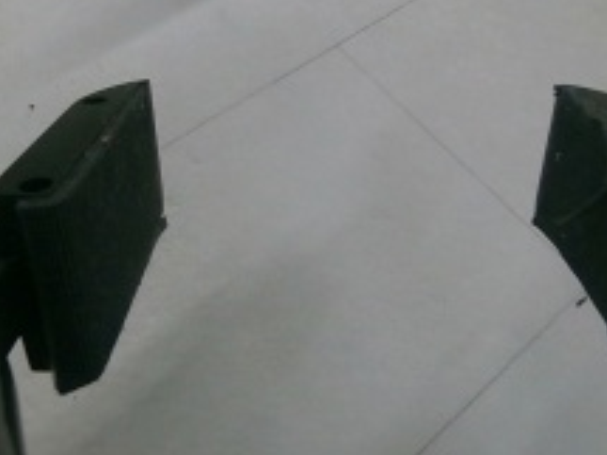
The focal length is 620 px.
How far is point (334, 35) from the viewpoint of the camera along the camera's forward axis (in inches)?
6.95

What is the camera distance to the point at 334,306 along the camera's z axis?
5.53 inches

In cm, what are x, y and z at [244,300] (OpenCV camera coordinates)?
(-1.3, 1.6, 14.0)

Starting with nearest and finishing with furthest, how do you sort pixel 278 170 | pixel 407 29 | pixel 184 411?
pixel 184 411
pixel 278 170
pixel 407 29

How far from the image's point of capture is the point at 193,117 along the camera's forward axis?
16.1 centimetres

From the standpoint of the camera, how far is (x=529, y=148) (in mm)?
163

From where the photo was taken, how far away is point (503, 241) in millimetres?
150

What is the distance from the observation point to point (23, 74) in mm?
164

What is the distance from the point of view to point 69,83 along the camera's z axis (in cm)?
16.4

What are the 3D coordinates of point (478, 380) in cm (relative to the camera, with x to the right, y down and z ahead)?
(3.8, 3.3, 13.5)

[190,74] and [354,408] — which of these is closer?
[354,408]

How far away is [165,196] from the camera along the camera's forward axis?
150mm

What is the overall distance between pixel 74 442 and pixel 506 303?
0.098 meters

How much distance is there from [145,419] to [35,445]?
0.021 m

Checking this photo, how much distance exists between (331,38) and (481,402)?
0.348 ft

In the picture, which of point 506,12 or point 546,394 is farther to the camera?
point 506,12

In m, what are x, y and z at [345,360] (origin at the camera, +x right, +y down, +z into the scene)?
(0.009, 0.029, 0.135)

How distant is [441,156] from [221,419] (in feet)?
0.277

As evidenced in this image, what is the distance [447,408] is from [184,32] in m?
0.122

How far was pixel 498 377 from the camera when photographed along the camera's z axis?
0.444 ft

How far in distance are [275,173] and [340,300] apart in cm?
3.7

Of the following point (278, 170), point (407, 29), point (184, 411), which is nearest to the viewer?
point (184, 411)
